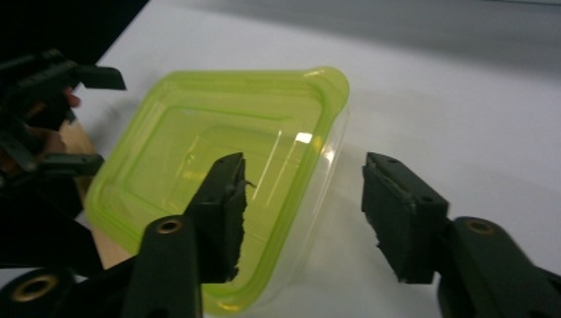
- yellow-green lid pixel: (188, 157)
- further back: the spot at (331, 278) or the spot at (31, 64): the spot at (31, 64)
